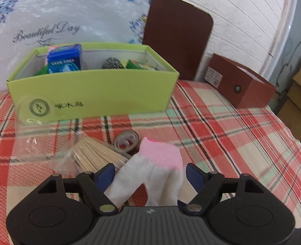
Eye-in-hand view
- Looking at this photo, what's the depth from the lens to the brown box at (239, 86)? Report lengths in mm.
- Roughly 367 mm from the viewpoint.
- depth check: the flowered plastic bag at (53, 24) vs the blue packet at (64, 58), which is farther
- Looks like the flowered plastic bag.
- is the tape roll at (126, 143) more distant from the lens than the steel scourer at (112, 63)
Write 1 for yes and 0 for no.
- 0
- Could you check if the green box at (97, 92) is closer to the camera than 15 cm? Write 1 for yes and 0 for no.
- 0
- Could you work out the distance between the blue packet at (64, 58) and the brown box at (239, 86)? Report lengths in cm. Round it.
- roughly 43 cm
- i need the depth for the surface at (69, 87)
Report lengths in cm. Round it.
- Around 18 cm.
